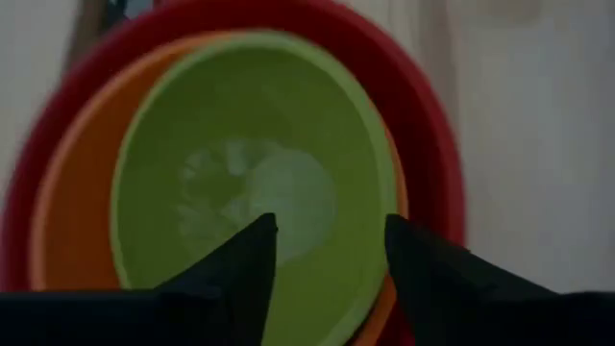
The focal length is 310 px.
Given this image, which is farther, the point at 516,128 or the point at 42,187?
the point at 516,128

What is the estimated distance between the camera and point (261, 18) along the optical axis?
200 mm

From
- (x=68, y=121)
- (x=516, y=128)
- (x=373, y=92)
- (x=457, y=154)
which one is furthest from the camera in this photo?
(x=516, y=128)

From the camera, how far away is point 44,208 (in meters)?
0.192

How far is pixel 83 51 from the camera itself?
1.075 ft

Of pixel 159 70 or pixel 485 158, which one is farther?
pixel 485 158

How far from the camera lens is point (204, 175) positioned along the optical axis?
238mm

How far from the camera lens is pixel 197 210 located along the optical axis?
23.5cm

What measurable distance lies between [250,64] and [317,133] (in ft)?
0.203

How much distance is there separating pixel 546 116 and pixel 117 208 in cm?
32.2

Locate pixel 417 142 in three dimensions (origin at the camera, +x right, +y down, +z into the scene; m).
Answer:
(0.055, -0.017, 0.159)

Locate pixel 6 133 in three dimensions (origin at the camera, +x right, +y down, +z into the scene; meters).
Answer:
(-0.316, -0.044, 0.321)

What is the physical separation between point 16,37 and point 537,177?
0.540m

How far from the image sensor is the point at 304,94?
0.198m

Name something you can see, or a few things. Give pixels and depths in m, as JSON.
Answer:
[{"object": "yellow-green bowl", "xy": [250, 125], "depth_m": 0.232}, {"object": "orange bowl", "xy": [77, 192], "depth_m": 0.203}]

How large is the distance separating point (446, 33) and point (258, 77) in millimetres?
184

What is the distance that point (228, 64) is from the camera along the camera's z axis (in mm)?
202

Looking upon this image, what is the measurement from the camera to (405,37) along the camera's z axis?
0.939 feet
